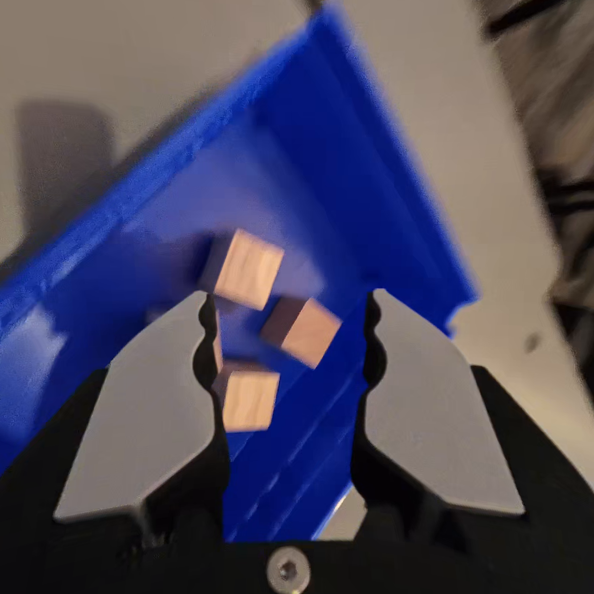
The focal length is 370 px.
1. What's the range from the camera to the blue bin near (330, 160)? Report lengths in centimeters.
26.4 centimeters
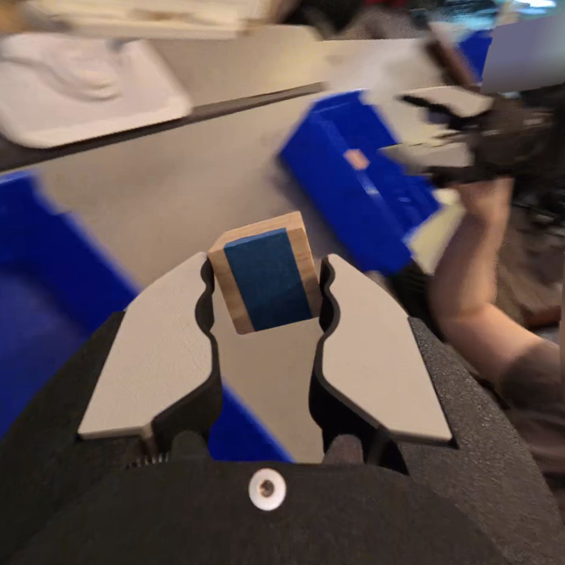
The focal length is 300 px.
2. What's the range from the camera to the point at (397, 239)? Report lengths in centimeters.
47.1 centimeters
